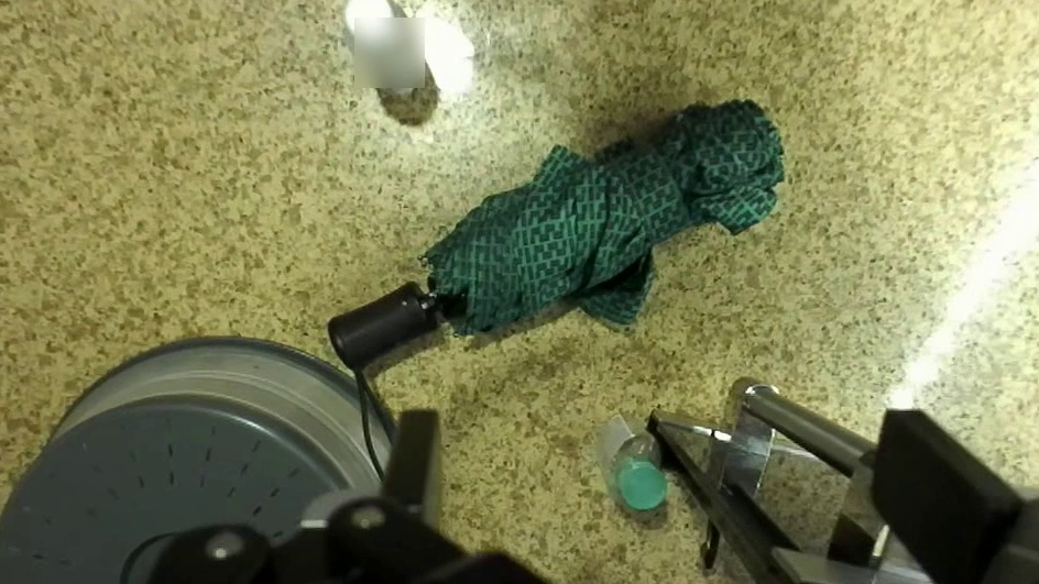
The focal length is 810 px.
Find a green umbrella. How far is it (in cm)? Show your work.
Pixel: (549, 244)
Edge pixels: (462, 332), (761, 109)
Size in pixels = √((761 - 462)² + (332 - 109)²) = 373 px
True size ≈ 20.4 cm
Distance from the camera = focal length × true size / size in pixels = 810 × 20.4 / 373 = 44.3 cm
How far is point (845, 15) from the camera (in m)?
0.480
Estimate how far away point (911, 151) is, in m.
0.487
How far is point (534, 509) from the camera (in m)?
0.516
